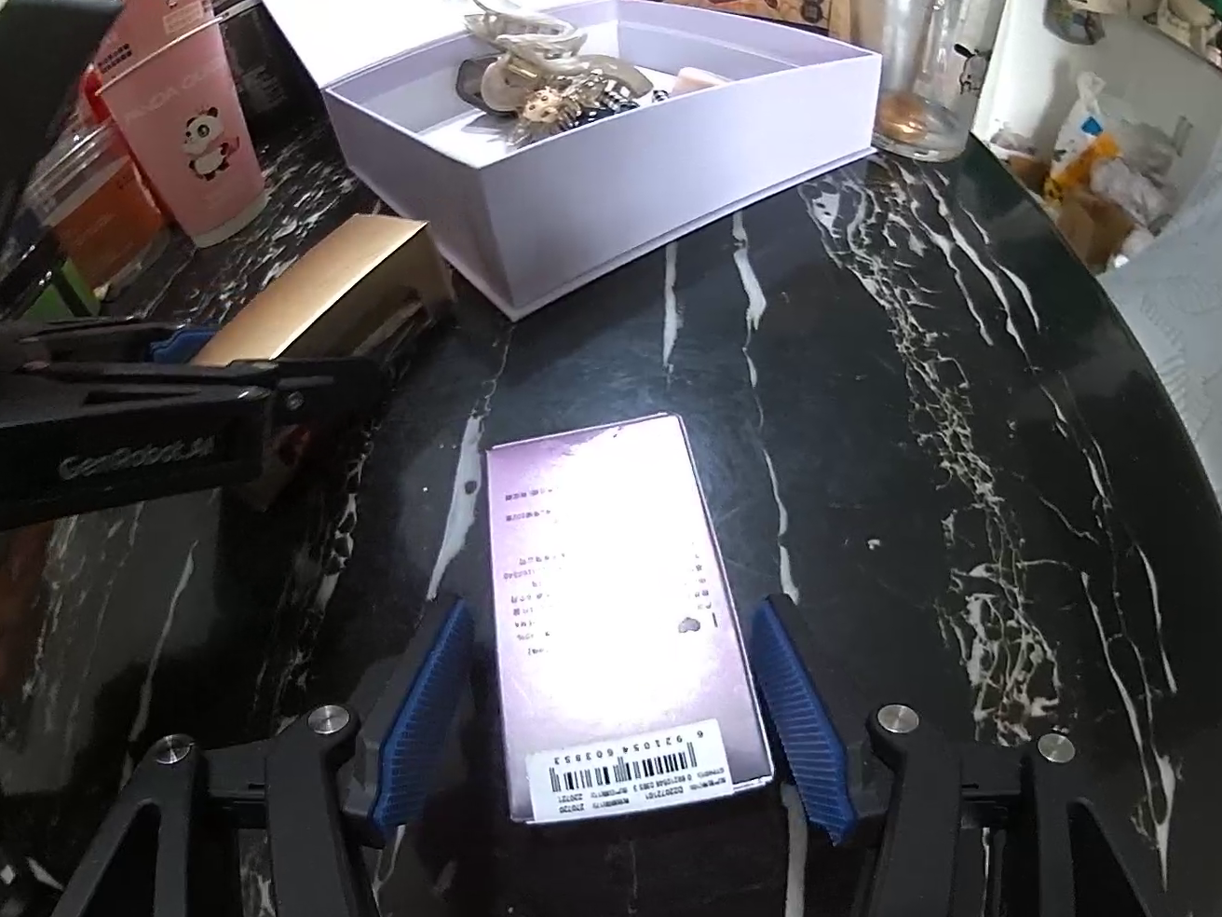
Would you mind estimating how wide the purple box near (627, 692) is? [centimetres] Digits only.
4.9
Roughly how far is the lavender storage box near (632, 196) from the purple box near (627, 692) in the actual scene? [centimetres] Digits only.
16.1
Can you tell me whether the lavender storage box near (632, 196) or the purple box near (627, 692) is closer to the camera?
purple box
